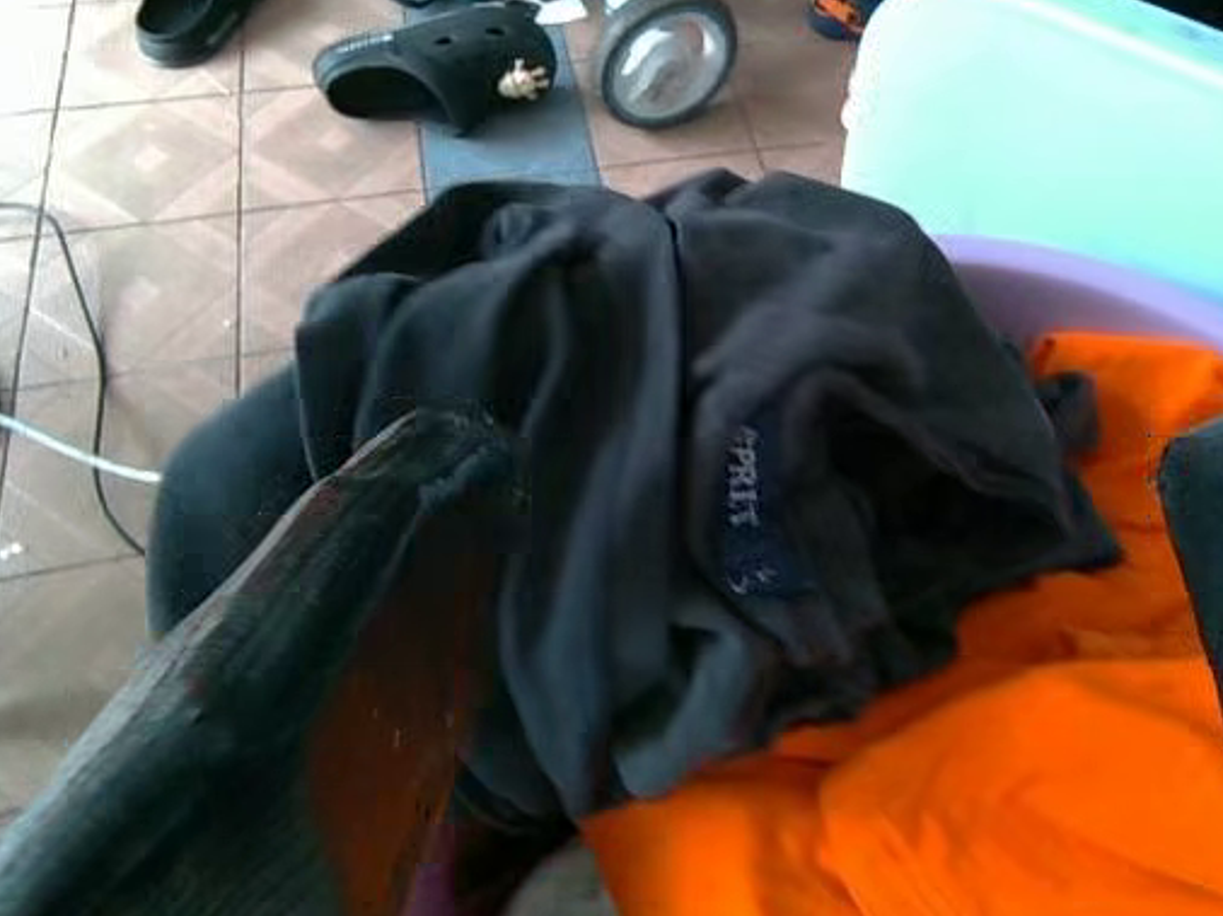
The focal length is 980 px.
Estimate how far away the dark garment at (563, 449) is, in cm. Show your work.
True span ≈ 13.7 cm
Edges: (428, 214), (737, 750)
Span in the image = √((737 - 428)² + (750 - 214)²) = 619 px
Distance from the camera = focal length × true span / span in the image = 980 × 13.7 / 619 = 21.7 cm
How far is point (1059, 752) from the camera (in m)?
0.21
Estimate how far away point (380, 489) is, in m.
0.08
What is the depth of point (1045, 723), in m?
0.21
